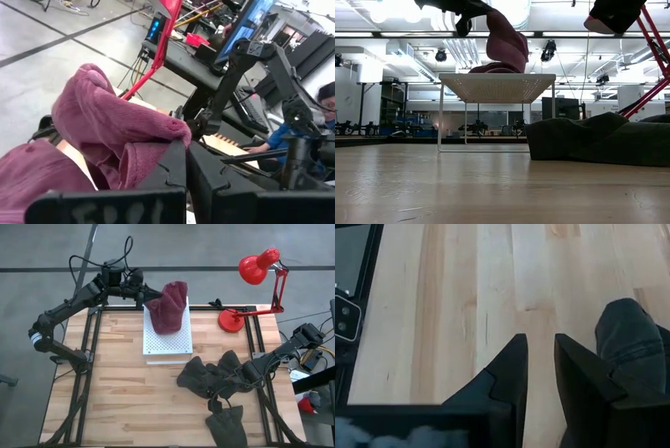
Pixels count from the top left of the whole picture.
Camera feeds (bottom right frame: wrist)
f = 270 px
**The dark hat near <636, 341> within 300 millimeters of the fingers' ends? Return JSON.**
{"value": true}

